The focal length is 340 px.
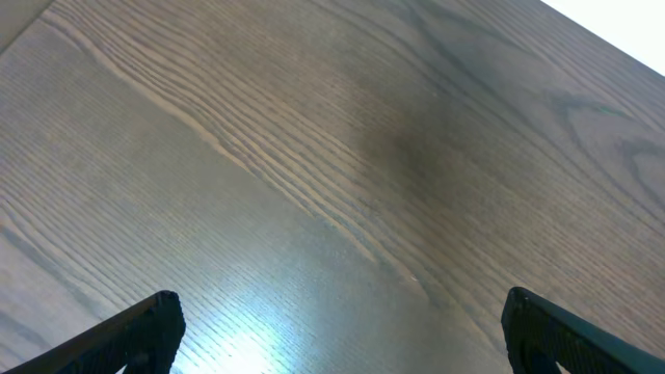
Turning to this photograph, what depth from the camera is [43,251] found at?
315mm

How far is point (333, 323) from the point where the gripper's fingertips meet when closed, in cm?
24.1

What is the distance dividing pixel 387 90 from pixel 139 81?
0.26m

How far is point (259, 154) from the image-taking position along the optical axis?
13.38 inches

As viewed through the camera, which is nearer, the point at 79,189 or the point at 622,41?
the point at 79,189

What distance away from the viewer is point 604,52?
37.3 centimetres

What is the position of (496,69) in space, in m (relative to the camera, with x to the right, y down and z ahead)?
(0.176, -0.129, 0.366)

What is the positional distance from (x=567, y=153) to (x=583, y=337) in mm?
354

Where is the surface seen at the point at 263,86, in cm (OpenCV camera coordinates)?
(-7.4, -10.5, 35.2)

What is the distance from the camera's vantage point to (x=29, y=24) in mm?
353

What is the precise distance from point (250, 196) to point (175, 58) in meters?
0.17

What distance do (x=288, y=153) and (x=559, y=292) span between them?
0.30m

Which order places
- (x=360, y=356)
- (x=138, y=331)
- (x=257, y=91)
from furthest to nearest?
(x=257, y=91), (x=360, y=356), (x=138, y=331)

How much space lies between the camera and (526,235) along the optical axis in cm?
33.8

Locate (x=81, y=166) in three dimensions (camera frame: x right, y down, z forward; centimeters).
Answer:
(-25.0, -2.1, 33.0)

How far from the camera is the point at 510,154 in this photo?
351 mm

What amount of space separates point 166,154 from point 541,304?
0.34m

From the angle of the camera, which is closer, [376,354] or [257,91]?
[376,354]

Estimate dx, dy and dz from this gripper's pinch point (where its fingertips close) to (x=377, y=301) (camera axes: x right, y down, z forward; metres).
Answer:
(0.042, 0.075, 0.227)

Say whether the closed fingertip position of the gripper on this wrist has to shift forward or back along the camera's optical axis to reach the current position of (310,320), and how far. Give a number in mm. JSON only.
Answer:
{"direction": "forward", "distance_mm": 221}

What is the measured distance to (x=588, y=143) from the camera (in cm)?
35.5

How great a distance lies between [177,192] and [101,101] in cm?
12.7

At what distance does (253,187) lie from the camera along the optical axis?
0.33 m

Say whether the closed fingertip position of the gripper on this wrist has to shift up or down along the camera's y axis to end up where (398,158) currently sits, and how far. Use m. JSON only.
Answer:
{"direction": "up", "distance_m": 0.064}

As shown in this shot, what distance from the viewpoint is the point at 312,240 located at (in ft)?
1.08

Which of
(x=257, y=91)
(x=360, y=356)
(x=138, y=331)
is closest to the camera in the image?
(x=138, y=331)

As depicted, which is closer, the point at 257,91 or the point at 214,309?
the point at 214,309
